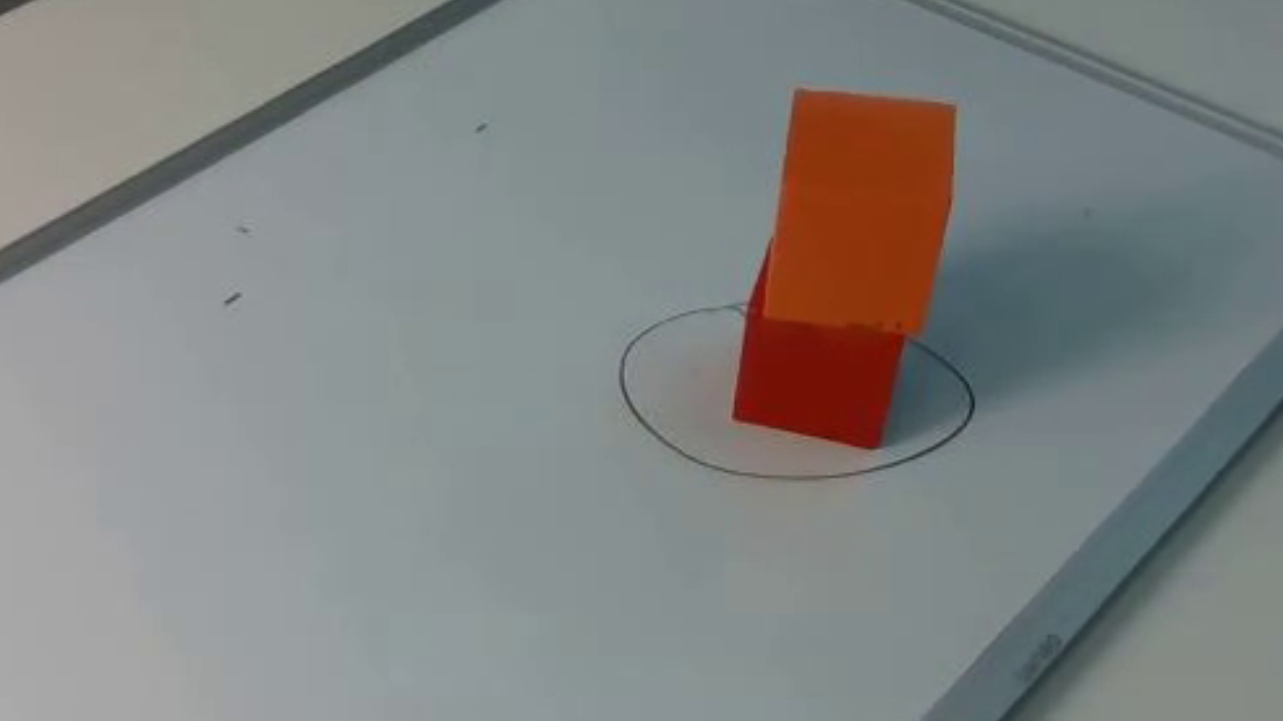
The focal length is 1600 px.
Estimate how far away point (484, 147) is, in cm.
64.4
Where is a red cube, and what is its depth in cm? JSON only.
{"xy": [813, 374], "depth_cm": 51.2}
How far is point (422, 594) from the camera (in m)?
0.49
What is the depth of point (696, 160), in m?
0.64
